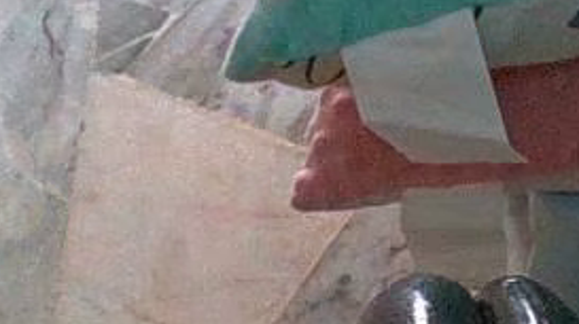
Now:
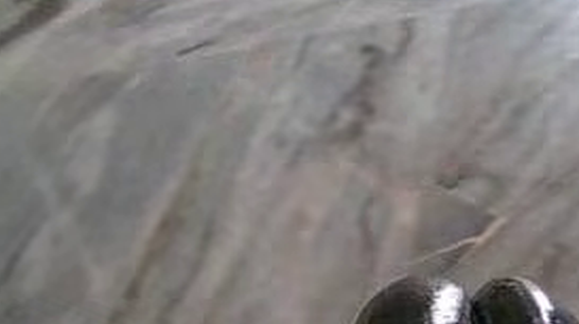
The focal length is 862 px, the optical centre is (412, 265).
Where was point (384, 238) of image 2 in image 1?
[69, 42]
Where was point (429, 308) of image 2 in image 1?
on the gripper
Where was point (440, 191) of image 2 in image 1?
out of view
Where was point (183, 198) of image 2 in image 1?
out of view
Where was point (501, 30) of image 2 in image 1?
out of view
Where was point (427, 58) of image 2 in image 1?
out of view
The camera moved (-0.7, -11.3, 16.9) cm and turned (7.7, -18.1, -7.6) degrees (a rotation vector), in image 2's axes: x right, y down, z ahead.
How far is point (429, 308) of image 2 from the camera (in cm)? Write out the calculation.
Same point in image 1: it moves with the camera, so can't triangulate
Estimated depth: about 8.8 cm
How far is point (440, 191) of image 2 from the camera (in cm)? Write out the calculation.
Same point in image 1: out of view, so can't triangulate
Estimated depth: about 89.8 cm
